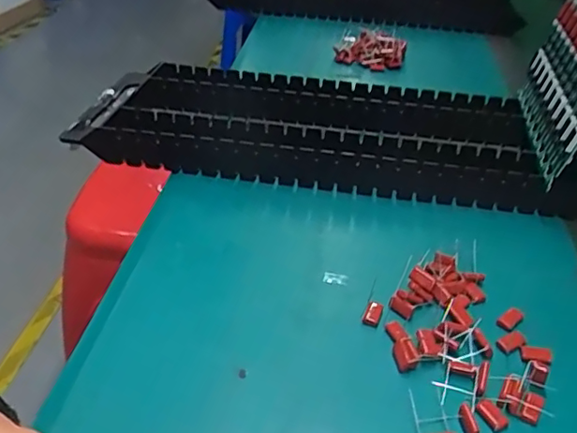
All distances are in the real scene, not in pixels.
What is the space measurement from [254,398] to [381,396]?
66 millimetres

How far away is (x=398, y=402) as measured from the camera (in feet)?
0.964

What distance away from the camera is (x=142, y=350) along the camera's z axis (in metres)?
0.324

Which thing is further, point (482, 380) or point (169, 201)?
point (169, 201)

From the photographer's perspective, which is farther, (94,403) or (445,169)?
(445,169)

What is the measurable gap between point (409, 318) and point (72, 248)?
655 mm

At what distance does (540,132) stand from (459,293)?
0.175m

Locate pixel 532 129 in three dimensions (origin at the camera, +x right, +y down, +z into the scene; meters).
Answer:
(0.208, -0.074, 0.484)

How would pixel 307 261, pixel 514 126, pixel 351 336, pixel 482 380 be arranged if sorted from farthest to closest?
1. pixel 514 126
2. pixel 307 261
3. pixel 351 336
4. pixel 482 380

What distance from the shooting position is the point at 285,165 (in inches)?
17.31

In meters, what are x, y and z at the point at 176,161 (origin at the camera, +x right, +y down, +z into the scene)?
(-0.086, -0.042, 0.455)

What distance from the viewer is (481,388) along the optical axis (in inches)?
11.61

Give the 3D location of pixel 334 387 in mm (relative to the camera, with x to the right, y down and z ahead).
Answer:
(25, 91, 308)

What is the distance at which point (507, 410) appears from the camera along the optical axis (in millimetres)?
284

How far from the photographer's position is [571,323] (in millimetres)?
332

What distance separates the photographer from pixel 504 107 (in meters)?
0.501

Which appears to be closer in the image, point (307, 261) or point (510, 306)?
point (510, 306)

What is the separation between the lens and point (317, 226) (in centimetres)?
42.1

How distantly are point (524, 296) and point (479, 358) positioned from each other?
6.3 centimetres

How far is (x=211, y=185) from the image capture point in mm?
455

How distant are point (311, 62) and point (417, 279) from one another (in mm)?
431

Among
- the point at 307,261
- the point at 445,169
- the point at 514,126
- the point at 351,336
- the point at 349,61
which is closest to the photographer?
the point at 351,336

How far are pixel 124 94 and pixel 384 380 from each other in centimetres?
34.0
